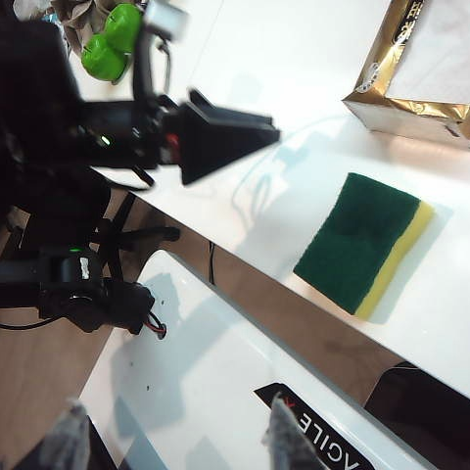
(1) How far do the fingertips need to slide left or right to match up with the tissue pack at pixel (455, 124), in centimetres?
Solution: From here, 17 cm to the right.
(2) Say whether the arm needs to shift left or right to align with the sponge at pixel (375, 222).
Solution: Pretty sure it's right.
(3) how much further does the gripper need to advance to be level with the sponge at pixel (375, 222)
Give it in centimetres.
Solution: 25 cm ahead.
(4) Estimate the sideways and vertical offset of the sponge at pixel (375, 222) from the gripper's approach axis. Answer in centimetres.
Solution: Move the gripper 12 cm to the right and 10 cm down.
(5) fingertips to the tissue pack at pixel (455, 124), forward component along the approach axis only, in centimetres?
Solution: Looks like 25 cm.
